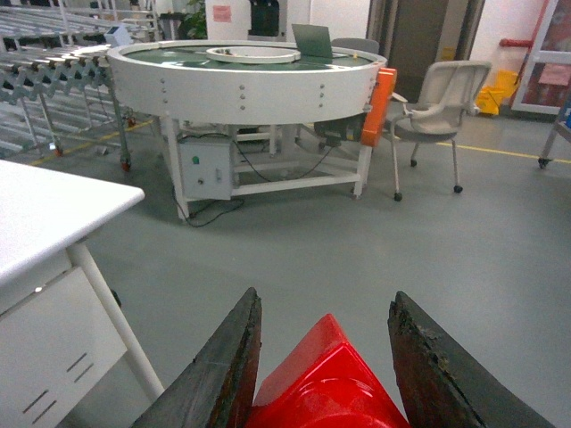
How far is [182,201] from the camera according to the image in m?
1.957

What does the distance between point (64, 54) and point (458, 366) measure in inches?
110.10

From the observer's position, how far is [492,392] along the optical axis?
6.5cm

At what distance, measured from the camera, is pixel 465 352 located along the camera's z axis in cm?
7.4

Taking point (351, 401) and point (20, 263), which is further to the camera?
point (20, 263)

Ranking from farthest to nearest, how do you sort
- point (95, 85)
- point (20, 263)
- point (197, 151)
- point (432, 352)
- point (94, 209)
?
point (95, 85)
point (197, 151)
point (94, 209)
point (20, 263)
point (432, 352)

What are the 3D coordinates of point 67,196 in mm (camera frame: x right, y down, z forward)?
(-429, -52, 690)

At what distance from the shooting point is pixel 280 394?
83 mm

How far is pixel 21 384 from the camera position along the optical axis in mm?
674

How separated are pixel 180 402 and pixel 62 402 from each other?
2.913 ft

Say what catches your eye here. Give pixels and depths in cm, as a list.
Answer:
- red block (326, 384): 8.2 cm

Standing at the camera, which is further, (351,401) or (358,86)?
(358,86)

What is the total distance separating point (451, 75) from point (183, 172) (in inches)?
62.52

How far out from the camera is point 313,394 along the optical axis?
0.261ft

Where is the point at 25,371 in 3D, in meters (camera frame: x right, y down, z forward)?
(-0.499, 0.280, 0.678)

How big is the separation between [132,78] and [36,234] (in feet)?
4.627

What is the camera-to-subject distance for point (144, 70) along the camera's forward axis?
167.1 centimetres

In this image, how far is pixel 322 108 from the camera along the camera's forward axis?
5.758 ft
